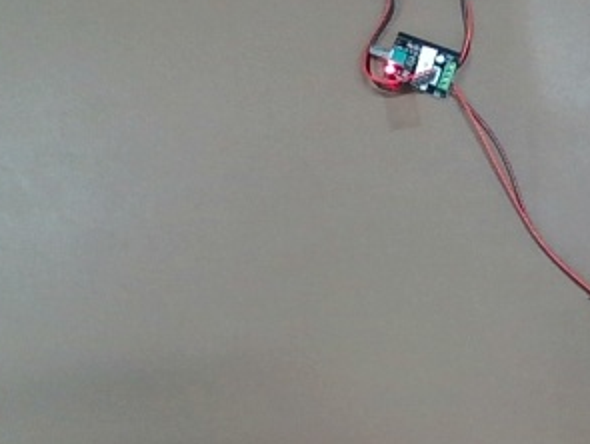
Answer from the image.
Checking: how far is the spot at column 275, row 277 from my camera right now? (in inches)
About 23.6 inches.
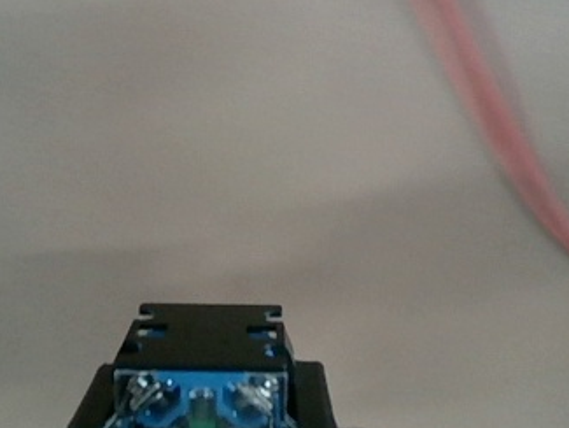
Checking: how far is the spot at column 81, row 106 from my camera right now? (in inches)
About 7.6 inches.
